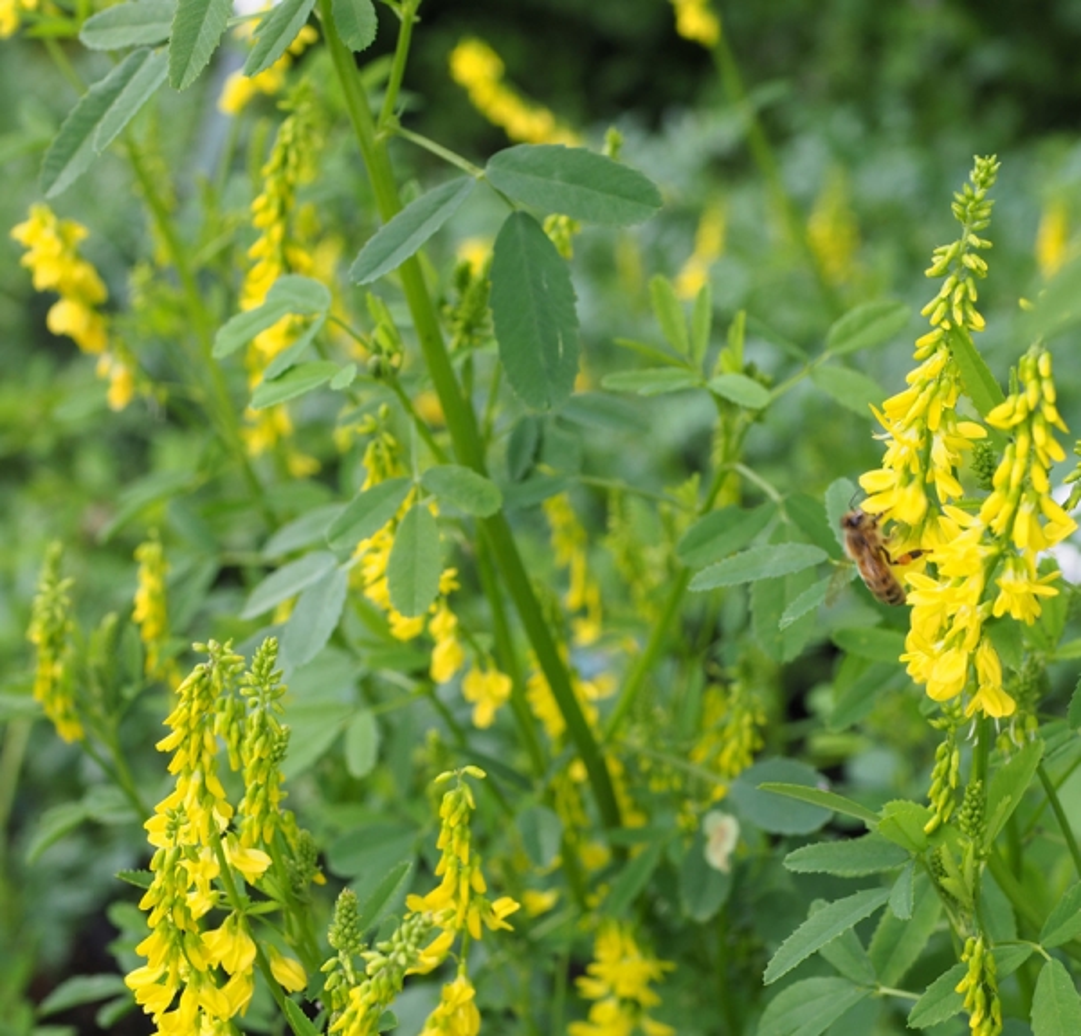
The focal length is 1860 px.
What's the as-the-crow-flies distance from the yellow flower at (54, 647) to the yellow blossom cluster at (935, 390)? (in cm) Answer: 15.9 cm
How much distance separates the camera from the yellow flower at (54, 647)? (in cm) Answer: 31.2 cm
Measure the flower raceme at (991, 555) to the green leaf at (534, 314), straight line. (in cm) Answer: 8.2 cm
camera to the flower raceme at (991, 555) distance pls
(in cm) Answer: 22.2 cm
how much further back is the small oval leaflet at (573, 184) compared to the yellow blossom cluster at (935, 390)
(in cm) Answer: 4.0 cm
